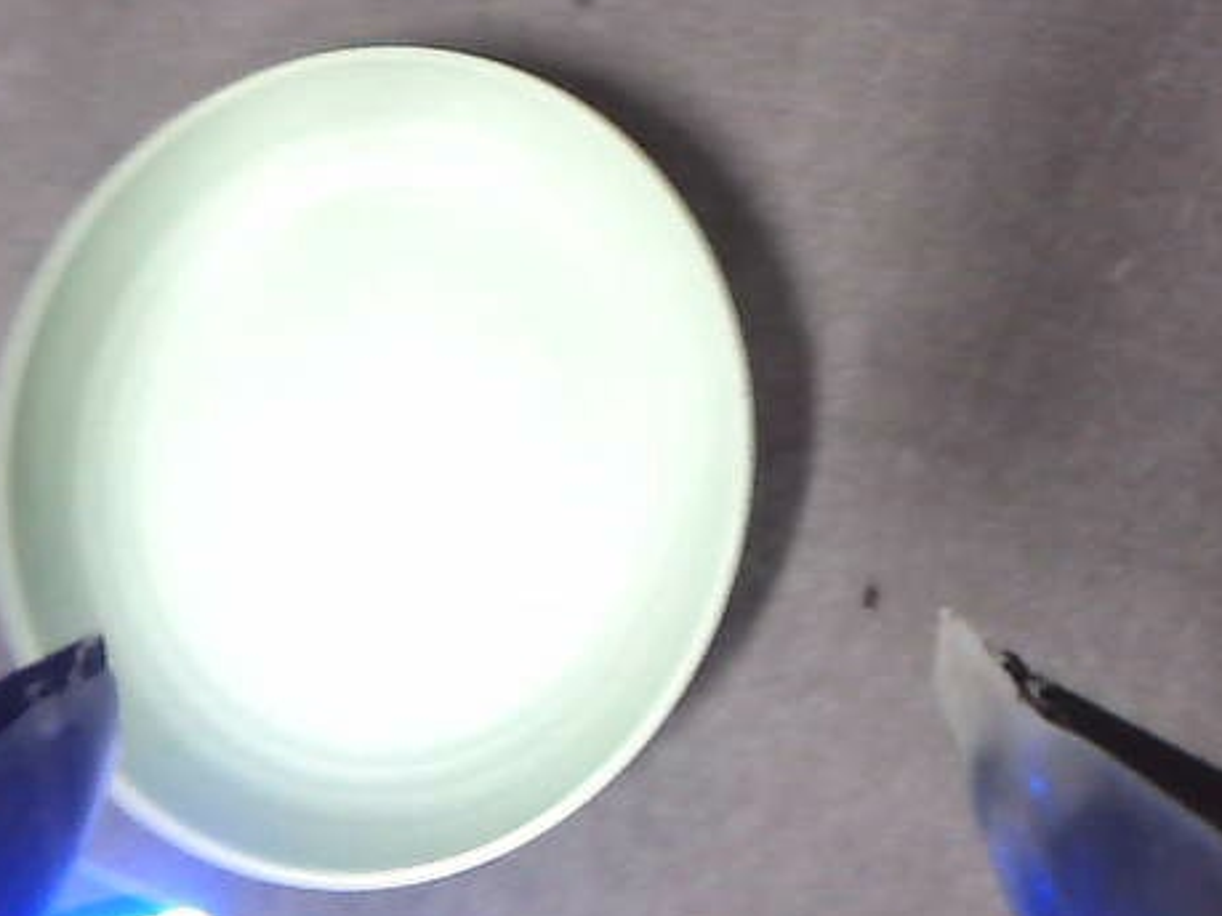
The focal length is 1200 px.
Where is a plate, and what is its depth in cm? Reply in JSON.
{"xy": [67, 310], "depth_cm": 31.6}
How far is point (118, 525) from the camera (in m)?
0.324
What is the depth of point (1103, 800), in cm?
9.6
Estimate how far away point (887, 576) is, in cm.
27.2
